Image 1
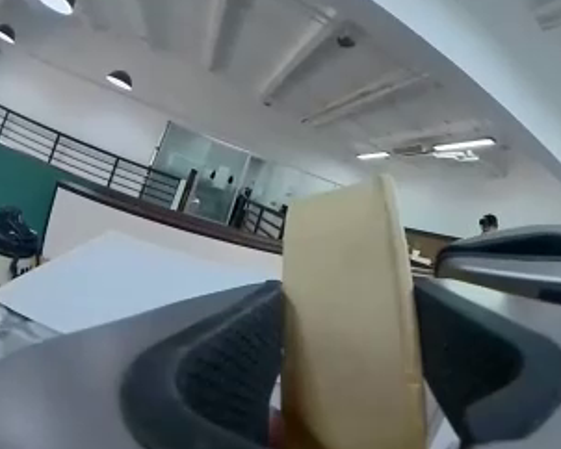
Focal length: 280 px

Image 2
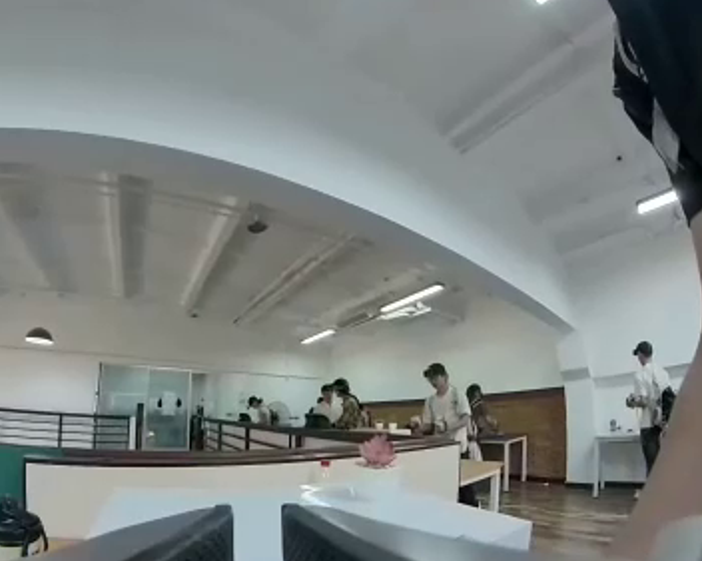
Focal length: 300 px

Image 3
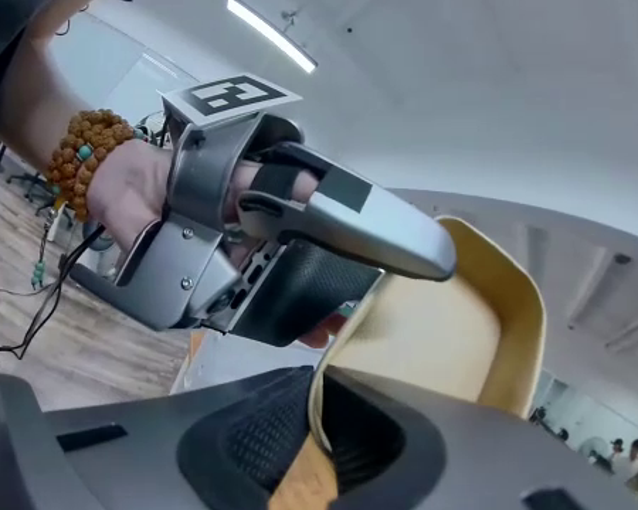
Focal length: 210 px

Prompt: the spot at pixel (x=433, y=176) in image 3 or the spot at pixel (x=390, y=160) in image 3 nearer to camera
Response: the spot at pixel (x=433, y=176) in image 3

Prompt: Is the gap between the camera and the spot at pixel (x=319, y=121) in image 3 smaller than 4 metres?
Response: yes

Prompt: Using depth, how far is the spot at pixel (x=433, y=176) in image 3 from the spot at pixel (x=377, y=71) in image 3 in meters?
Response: 1.58 metres

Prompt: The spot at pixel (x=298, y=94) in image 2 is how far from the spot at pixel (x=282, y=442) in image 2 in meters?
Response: 2.92 metres

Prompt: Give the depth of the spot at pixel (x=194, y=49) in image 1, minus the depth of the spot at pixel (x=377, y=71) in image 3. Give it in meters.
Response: 2.58 metres

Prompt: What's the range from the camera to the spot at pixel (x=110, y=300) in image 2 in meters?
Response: 4.48 metres

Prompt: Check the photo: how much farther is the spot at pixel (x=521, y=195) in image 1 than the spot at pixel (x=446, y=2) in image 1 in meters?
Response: 2.54 metres

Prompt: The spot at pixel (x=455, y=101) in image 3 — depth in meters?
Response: 1.64 metres

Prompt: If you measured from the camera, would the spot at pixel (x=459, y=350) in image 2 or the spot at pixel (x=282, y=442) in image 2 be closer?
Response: the spot at pixel (x=282, y=442) in image 2

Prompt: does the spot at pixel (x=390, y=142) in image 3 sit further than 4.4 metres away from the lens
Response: no

